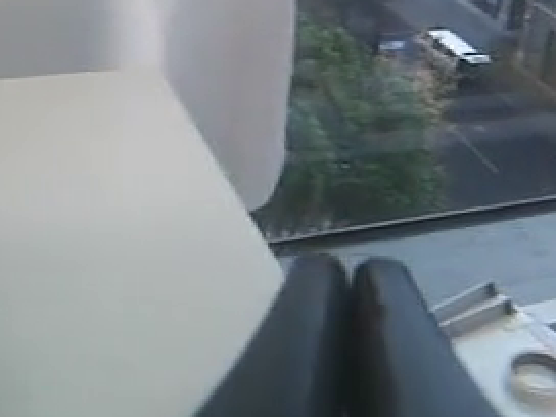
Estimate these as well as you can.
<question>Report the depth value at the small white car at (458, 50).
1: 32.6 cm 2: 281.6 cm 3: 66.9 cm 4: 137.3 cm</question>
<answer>4: 137.3 cm</answer>
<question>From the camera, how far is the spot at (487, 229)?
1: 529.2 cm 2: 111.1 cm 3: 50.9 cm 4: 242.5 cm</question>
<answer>2: 111.1 cm</answer>
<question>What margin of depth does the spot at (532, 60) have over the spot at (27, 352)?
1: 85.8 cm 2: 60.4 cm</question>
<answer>1: 85.8 cm</answer>
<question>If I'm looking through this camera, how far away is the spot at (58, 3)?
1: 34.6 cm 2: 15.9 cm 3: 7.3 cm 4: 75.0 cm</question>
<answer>4: 75.0 cm</answer>
